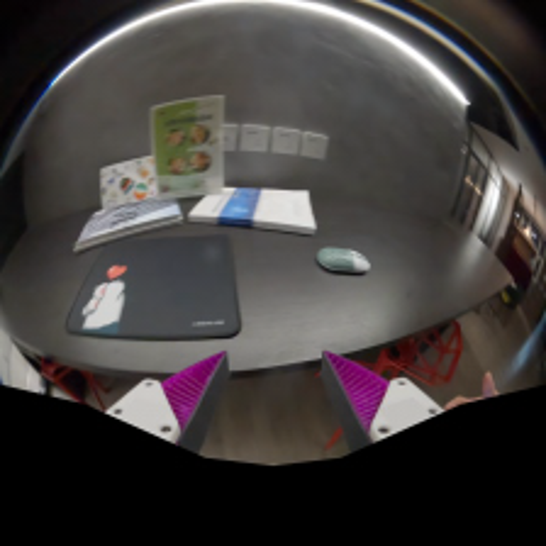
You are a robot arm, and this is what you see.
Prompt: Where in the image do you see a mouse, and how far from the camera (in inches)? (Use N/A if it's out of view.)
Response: <342, 259>, 15.3 in

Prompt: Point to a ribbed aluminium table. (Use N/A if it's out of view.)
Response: N/A

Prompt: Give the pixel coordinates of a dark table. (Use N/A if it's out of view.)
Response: <293, 305>

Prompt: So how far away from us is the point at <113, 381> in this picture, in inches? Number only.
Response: 38.9

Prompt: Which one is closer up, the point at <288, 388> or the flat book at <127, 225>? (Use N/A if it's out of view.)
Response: flat book at <127, 225>

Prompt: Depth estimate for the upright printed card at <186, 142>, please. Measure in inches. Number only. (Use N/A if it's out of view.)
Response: 18.9

